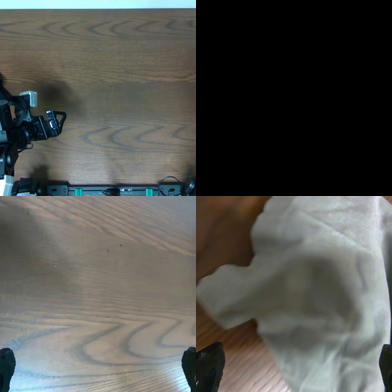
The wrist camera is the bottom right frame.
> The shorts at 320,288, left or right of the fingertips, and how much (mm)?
Right: 11 millimeters
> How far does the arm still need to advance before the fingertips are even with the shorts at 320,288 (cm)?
2.5 centimeters
